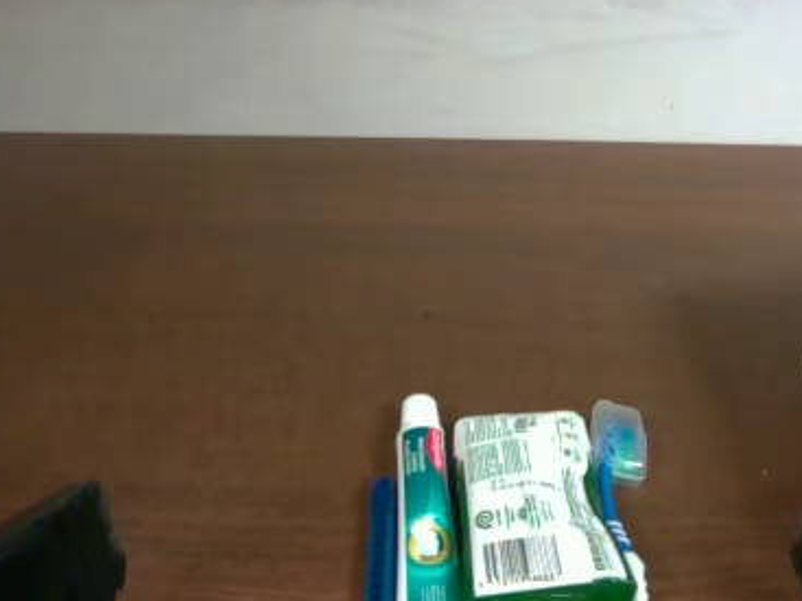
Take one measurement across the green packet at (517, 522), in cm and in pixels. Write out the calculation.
Physical span ≈ 5.0 cm
Edges: (461, 527), (598, 517)
Span in pixels = sqrt((598 - 461)^2 + (527 - 517)^2) = 137 px
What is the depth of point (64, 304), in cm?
41.7
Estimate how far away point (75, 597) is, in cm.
8.5
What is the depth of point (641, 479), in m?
0.30
